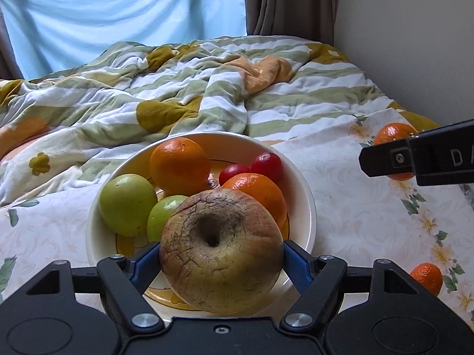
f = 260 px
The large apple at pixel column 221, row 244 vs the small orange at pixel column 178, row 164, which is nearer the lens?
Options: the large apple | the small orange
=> the large apple
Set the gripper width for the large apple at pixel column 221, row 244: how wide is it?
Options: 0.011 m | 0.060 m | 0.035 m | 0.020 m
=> 0.060 m
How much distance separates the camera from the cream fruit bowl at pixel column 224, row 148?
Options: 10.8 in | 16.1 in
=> 10.8 in
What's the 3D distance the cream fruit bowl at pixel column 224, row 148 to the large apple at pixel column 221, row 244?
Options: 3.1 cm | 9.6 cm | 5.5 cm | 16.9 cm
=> 16.9 cm
